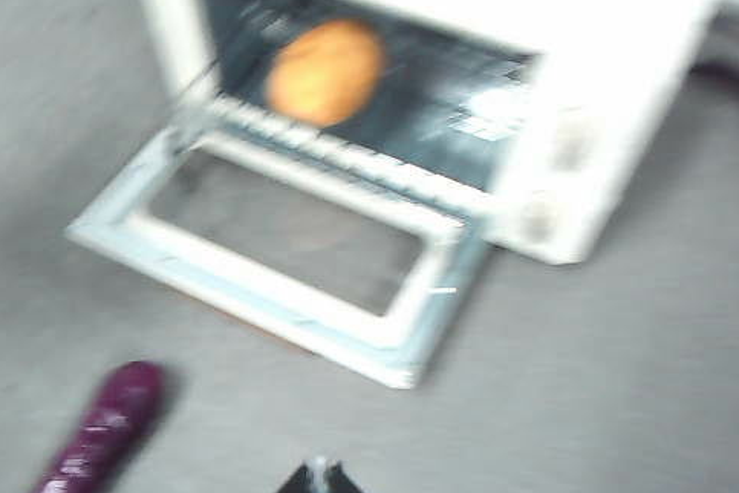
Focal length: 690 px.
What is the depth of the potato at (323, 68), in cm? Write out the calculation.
Physical size ≈ 7.6 cm
Endpoints: (279, 51), (374, 89)
Apparent size = √((374 - 279)² + (89 - 51)²) = 102 px
Distance from the camera = focal length · physical size / apparent size = 690 · 7.6 / 102 = 51.4 cm
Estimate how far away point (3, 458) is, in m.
0.504
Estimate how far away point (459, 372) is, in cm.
52.8
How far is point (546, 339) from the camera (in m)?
0.540
